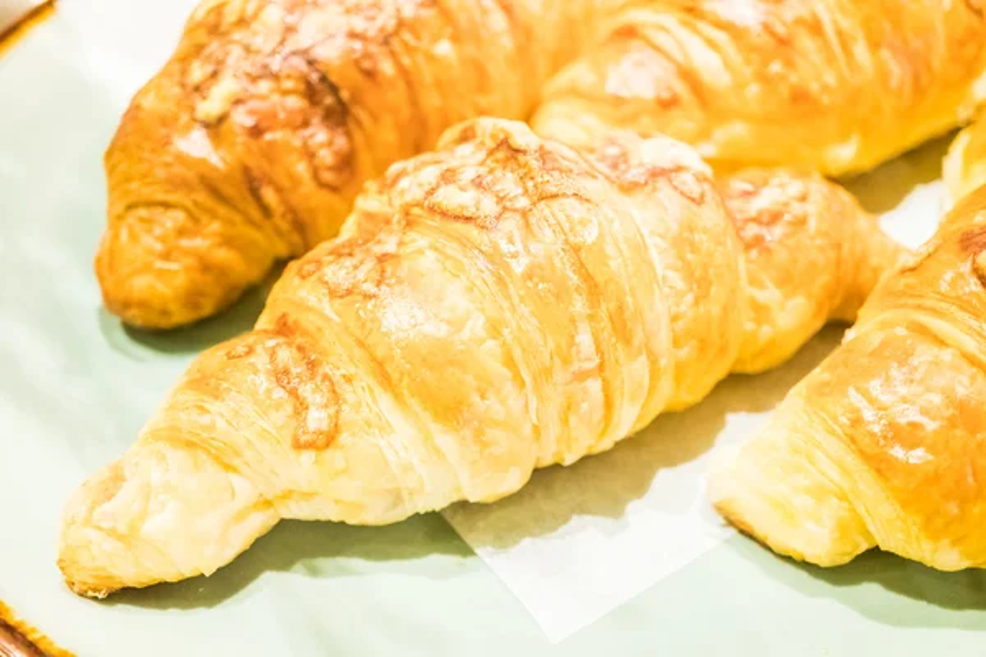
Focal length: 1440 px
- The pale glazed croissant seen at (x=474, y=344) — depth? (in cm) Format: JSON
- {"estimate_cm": 21.8}
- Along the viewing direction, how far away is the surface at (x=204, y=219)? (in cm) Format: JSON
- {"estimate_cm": 25.8}
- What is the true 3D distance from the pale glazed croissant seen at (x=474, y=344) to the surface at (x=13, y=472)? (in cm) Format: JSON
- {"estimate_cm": 7.9}
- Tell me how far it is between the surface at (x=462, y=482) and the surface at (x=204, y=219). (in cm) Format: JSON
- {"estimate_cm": 7.2}
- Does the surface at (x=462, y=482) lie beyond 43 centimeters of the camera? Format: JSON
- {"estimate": false}
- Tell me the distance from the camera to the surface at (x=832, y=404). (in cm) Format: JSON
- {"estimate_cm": 21.9}
